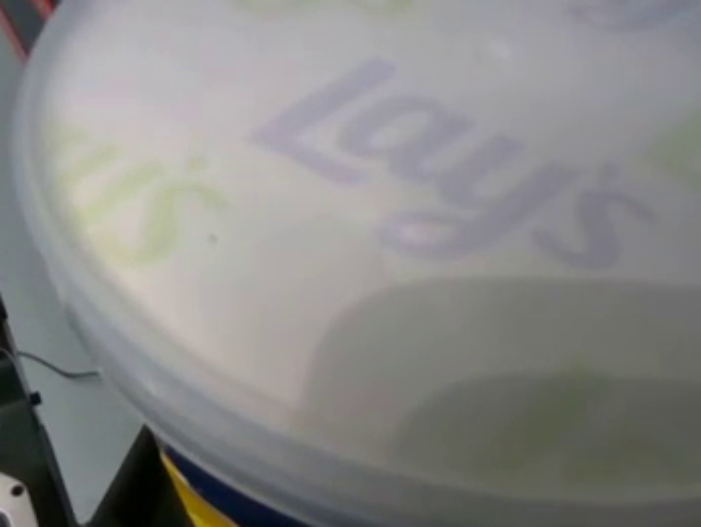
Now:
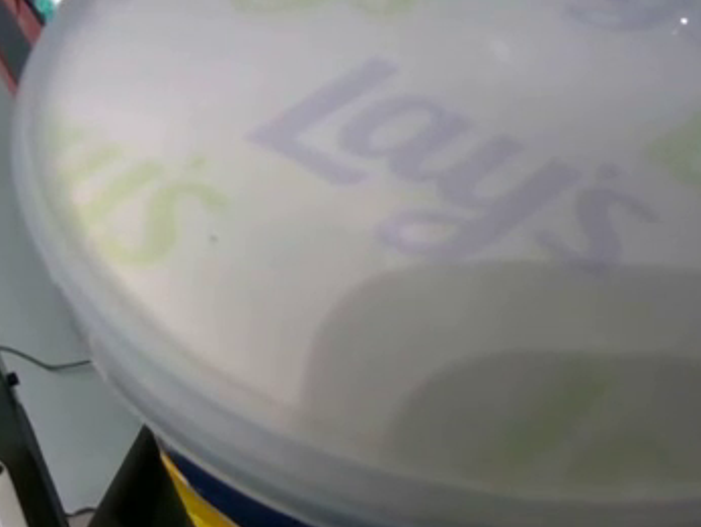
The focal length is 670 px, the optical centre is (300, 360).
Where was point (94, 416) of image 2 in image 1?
[109, 425]
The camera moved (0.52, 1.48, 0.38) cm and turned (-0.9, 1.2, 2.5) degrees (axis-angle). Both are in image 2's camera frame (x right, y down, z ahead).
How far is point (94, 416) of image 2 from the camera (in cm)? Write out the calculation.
Same point in image 1: (109, 425)
Lens distortion: small
With the camera's turn undone = (109, 425) rotated by (0.9, -1.2, -2.5) degrees = (97, 423)
Disparity in y = 423 - 416 = 7 px, too small to triangulate
Depth by eye ~ 130.9 cm
